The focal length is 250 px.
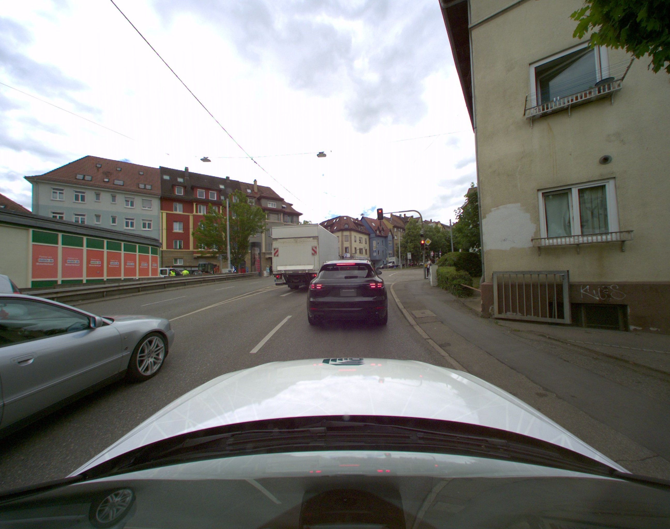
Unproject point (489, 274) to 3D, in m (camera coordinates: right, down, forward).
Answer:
(3.76, 0.29, 6.31)

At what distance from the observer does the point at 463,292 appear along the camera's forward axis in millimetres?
8522

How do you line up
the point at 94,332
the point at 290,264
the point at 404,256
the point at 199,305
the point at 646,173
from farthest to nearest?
1. the point at 404,256
2. the point at 290,264
3. the point at 199,305
4. the point at 646,173
5. the point at 94,332

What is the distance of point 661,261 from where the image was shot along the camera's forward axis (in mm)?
4707

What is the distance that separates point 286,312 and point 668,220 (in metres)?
8.69

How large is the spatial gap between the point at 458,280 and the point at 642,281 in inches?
164

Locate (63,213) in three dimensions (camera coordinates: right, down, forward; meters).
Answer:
(-39.61, -7.06, 36.01)

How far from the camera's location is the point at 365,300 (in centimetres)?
560

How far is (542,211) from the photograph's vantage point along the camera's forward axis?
19.0ft

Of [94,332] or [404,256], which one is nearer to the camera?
[94,332]

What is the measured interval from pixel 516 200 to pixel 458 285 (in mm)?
3432

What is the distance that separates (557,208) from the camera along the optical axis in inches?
226

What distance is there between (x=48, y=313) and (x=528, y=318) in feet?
25.7

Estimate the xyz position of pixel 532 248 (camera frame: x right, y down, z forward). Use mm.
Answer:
(4470, -333, 5804)

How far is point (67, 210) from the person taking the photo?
3622 centimetres

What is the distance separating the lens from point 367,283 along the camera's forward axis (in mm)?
5777

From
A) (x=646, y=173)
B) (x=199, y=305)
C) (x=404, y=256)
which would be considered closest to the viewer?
(x=646, y=173)

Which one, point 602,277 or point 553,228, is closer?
point 602,277

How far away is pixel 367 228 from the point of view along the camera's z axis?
79.4 metres

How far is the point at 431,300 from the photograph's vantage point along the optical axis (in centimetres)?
869

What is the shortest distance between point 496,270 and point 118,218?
51609mm

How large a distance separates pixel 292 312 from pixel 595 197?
7916 mm

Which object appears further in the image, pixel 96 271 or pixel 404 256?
pixel 404 256
